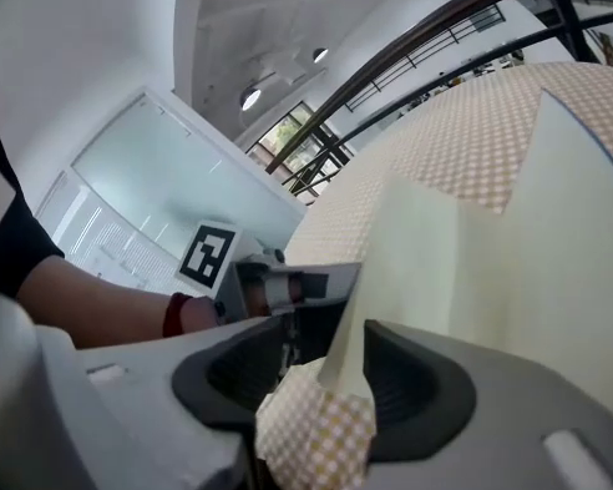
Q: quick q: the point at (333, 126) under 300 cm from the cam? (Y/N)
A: N.
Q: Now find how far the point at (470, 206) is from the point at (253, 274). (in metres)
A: 0.274
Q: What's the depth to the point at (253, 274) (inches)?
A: 6.0
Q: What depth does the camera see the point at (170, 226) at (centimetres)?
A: 137.4
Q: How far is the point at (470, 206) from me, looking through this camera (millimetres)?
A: 192
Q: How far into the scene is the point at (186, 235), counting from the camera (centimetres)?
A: 144.1
